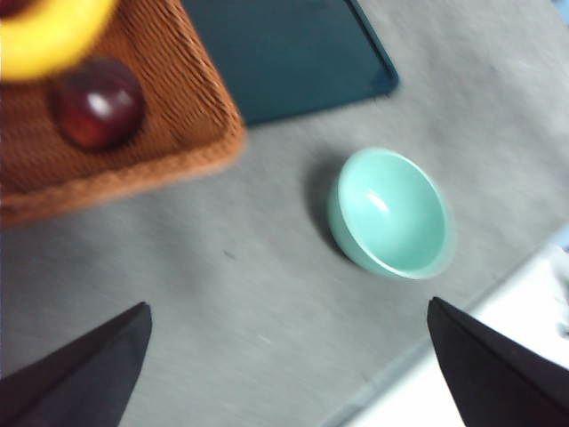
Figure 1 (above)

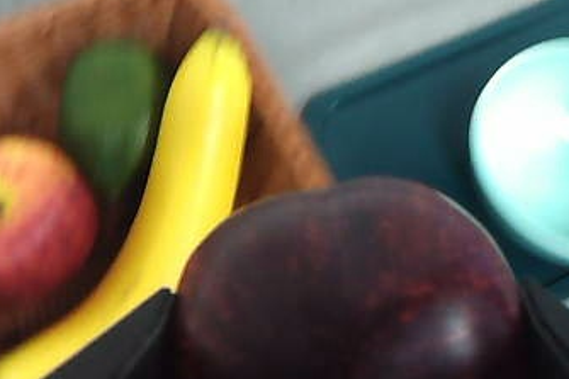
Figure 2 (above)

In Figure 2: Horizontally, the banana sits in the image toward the left.
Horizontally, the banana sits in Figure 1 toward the left.
